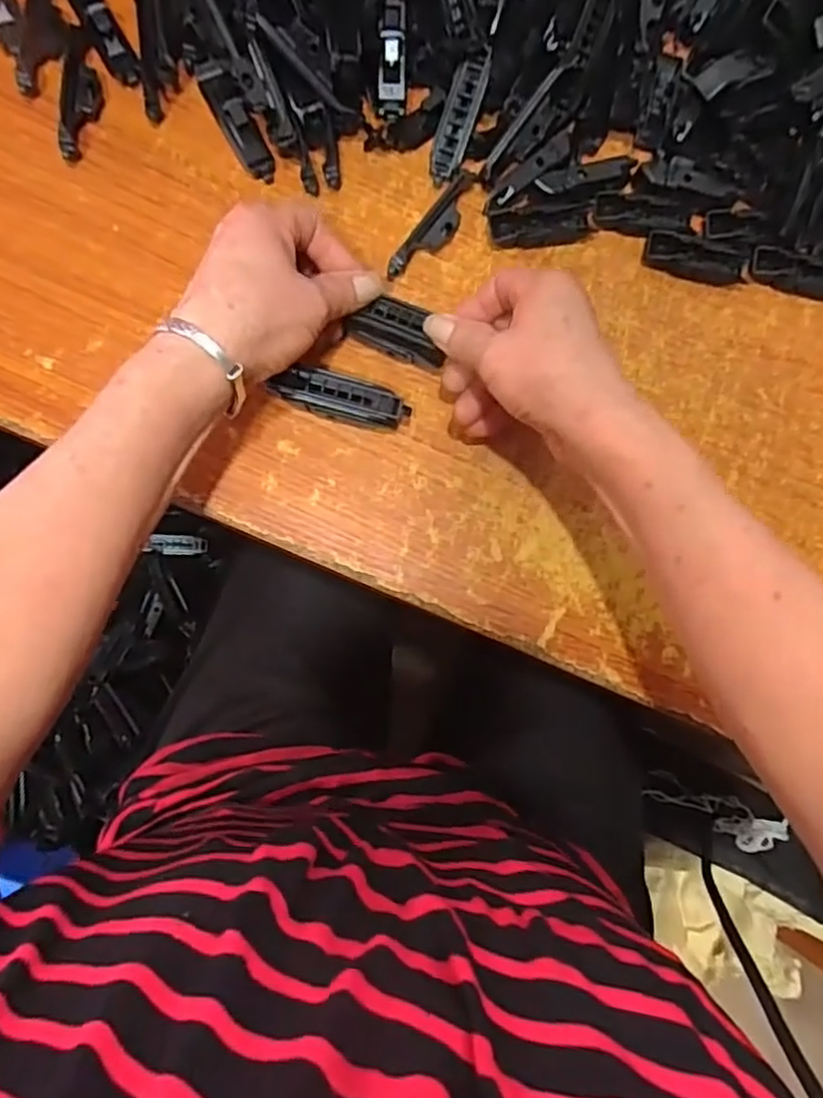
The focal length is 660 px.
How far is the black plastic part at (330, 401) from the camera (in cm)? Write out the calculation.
Opposite edges: (272, 378), (408, 418)
Real span ≈ 8.2 cm
Span in the image = √((408 − 272)² + (418 − 378)²) = 142 px
Distance = focal length × real span ÷ span in the image = 660 × 8.2 ÷ 142 = 38.1 cm
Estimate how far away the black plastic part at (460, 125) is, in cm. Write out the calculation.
Opposite edges: (480, 51), (438, 185)
Real span ≈ 8.5 cm
Span in the image = √((480 − 438)² + (185 − 51)²) = 140 px
Distance = focal length × real span ÷ span in the image = 660 × 8.5 ÷ 140 = 40.1 cm
